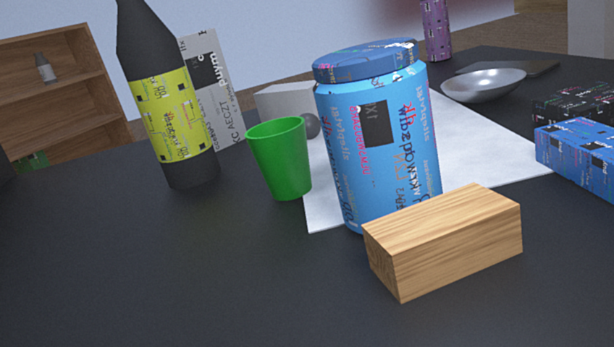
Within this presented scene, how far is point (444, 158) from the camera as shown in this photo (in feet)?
1.52

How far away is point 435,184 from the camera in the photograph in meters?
0.34

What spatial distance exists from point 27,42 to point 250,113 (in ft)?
4.05

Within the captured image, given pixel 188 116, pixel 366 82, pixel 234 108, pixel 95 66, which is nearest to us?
pixel 366 82

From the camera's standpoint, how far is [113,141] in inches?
74.34

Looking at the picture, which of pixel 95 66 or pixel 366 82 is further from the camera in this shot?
pixel 95 66

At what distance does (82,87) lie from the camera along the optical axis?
5.897 feet

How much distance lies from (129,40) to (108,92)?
1373mm

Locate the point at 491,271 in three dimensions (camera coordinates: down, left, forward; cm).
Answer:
(6.5, -12.3, 28.8)

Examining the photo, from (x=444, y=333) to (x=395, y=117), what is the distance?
0.474 feet

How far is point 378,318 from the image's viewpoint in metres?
0.27

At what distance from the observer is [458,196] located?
311mm

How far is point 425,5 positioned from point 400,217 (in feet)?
2.32

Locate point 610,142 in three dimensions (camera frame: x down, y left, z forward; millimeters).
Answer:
(-24, -237, 337)

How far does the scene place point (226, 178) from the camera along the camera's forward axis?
0.58 meters

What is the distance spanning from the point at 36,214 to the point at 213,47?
361 mm

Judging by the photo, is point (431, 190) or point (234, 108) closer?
point (431, 190)

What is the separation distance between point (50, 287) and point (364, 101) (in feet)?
1.14

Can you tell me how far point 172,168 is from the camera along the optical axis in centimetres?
56.9

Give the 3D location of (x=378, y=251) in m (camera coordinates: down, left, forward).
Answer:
(0.052, -0.048, 0.289)

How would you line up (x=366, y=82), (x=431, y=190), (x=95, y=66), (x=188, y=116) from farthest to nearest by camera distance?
(x=95, y=66) > (x=188, y=116) > (x=431, y=190) > (x=366, y=82)

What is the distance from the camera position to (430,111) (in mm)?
327

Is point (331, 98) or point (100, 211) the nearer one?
point (331, 98)
